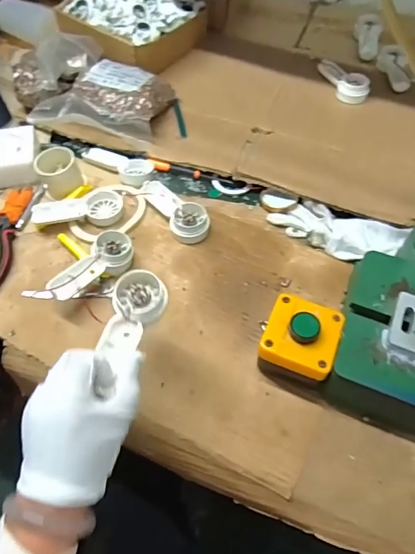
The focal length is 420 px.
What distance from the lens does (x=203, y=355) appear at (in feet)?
1.49

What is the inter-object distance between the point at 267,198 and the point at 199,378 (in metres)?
0.27

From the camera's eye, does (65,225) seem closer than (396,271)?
No

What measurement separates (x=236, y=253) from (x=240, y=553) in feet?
2.61

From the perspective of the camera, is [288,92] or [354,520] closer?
[354,520]

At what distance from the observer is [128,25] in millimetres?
664

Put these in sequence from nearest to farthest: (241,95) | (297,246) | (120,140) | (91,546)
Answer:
1. (91,546)
2. (297,246)
3. (120,140)
4. (241,95)

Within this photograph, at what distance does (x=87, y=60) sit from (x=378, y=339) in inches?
22.59

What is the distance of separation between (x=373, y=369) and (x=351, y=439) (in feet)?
0.25

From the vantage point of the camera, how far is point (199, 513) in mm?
986

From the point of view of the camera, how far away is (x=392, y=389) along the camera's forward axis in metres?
0.37

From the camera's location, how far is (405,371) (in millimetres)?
378

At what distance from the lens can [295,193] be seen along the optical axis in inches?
22.24

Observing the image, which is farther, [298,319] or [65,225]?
[65,225]

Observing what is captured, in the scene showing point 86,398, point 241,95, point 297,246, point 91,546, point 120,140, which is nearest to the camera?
point 86,398

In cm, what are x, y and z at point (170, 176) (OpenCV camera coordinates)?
(-5.3, -14.4, 60.0)

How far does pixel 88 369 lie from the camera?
0.32 m

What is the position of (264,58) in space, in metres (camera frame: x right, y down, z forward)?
(0.102, -0.390, 0.751)

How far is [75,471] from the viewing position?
30.9cm

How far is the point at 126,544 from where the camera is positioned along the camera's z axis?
1.457ft

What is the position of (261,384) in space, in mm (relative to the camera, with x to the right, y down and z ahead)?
(56, 110, 434)

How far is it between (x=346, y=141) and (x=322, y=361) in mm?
370

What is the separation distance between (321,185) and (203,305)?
0.24 metres
